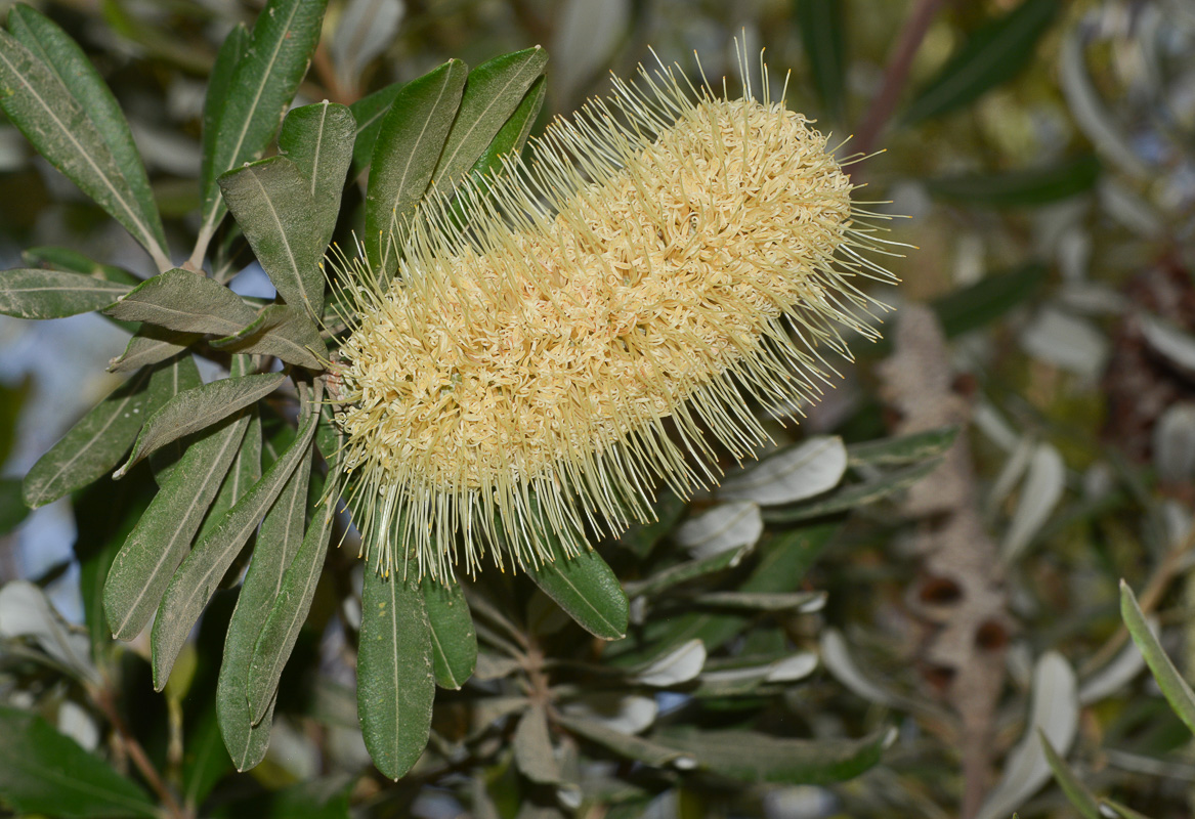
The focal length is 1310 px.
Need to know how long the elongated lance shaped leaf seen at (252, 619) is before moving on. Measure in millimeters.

Roughly 70 mm.

